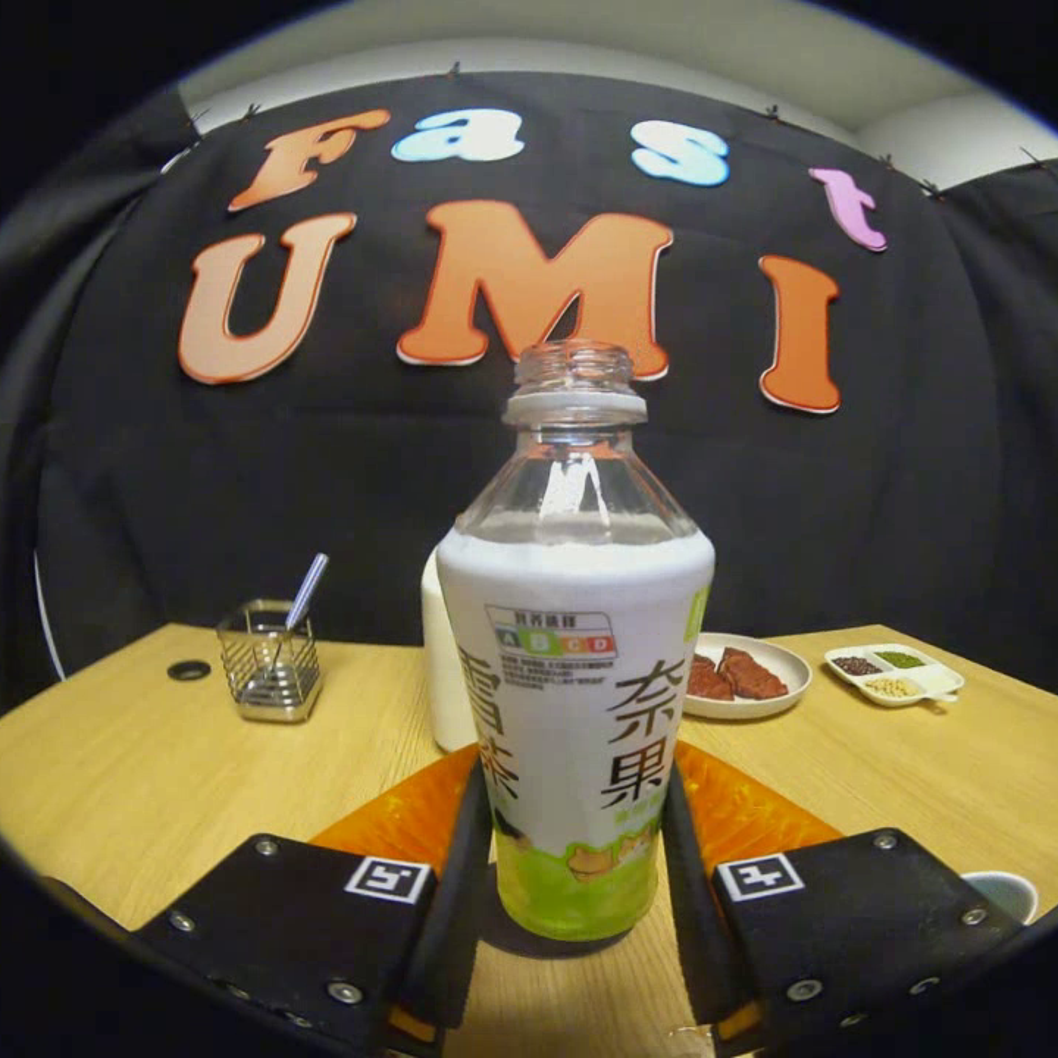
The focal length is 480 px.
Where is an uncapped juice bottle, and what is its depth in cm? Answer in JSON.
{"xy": [576, 691], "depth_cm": 8.4}
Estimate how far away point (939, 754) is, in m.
0.293
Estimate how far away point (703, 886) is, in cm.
6.7
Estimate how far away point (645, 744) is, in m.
0.093
